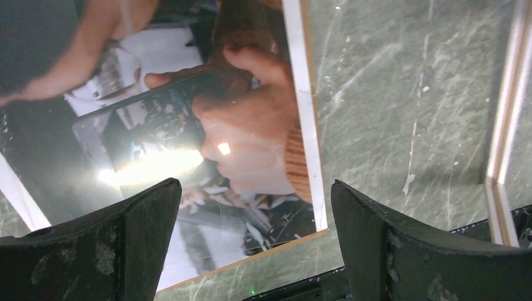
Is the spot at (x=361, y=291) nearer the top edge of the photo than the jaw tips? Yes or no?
No
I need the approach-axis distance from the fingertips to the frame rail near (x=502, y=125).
201 millimeters
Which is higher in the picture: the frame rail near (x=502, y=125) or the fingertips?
The frame rail near (x=502, y=125)
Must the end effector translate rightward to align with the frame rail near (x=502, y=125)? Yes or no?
Yes
